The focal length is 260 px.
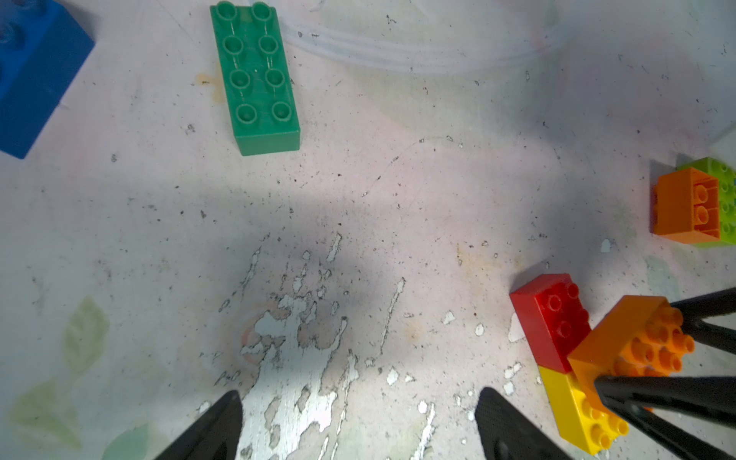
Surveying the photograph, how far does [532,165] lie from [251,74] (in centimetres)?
19.0

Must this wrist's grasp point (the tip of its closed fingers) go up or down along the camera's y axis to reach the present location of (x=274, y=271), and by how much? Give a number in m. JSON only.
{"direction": "up", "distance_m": 0.037}

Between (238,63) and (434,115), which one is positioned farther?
(434,115)

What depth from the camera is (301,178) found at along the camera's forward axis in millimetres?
147

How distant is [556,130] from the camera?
196mm

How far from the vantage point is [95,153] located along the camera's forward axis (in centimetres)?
12.6

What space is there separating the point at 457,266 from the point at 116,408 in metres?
0.189

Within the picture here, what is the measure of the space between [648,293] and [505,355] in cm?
14.1

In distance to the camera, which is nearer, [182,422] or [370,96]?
[182,422]

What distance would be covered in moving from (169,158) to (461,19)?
0.209 metres

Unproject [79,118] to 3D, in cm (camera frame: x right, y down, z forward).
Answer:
(-13.6, -5.9, 12.6)

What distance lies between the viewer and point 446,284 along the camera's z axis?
0.530 feet

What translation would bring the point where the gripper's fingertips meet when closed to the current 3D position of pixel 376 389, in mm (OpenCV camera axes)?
(9, 25, 50)

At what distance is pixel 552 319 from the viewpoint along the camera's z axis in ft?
0.503

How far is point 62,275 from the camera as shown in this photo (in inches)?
4.65

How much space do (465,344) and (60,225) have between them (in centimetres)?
21.9

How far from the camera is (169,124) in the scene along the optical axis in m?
0.134

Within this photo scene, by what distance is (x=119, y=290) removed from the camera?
0.123 metres

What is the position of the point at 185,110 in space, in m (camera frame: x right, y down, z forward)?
(-0.092, -0.067, 0.137)

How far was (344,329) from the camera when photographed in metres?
0.145

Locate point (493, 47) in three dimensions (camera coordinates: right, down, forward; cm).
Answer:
(9.8, -13.6, 18.9)

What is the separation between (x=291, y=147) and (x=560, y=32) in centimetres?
23.5

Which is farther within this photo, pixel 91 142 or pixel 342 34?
pixel 342 34

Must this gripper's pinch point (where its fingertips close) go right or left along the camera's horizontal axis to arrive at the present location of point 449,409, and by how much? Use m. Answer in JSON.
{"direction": "right", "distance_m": 0.054}

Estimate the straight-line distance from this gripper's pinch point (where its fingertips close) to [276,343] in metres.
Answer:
0.060
